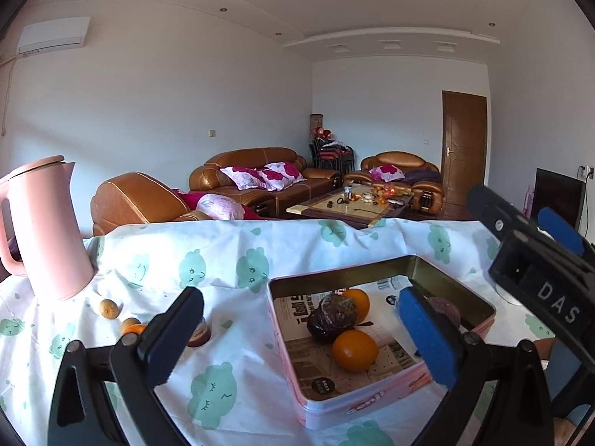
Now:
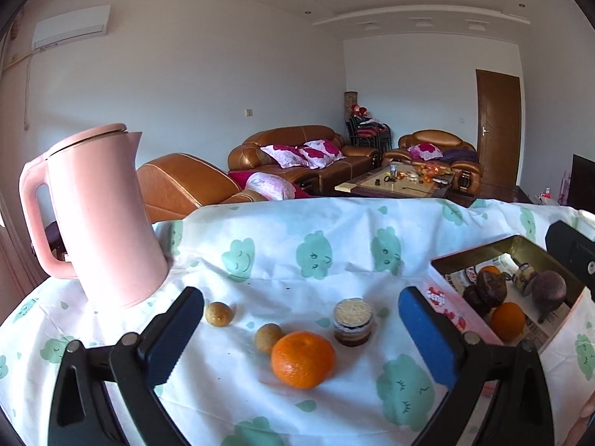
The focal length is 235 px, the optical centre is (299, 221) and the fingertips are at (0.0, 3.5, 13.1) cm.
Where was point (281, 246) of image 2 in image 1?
[169, 261]
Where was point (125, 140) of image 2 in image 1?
[61, 170]
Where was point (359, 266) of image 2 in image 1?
[225, 282]
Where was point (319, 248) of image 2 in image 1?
[196, 264]
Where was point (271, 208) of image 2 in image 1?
[167, 228]
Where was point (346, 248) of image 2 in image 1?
[217, 265]
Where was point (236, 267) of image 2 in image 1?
[135, 277]
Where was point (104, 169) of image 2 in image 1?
[45, 193]
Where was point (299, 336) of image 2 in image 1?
[134, 328]
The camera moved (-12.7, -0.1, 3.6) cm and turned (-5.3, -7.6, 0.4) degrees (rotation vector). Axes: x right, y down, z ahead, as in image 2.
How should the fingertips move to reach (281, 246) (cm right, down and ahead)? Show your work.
In image 1: (169, 261)
Lens distortion: too large to triangulate
Depth by eye ≈ 29.5 cm
Right of the camera = (x - centre x) * depth / focal length = (281 - 299) * 29.5 / 235 = -2.3 cm
Down from the camera = (y - centre y) * depth / focal length = (246 - 221) * 29.5 / 235 = 3.1 cm
From the fingertips = (right, down, depth) - fingertips = (-2.3, 3.1, 29.5) - (0.0, 3.5, 13.1) = (-2.3, -0.4, 16.4) cm
Is that point where the fingertips would close? no
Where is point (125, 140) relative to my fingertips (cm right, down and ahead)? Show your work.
In image 1: (61, 170)
Lens distortion: too large to triangulate
Depth by eye ≈ 20.6 cm
Right of the camera ≈ -20.4 cm
Down from the camera ≈ -9.5 cm
From the fingertips = (right, down, depth) - fingertips = (-20.4, -9.5, 20.6) - (0.0, 3.5, 13.1) = (-20.4, -13.0, 7.5) cm
Is that point where the fingertips would close? no
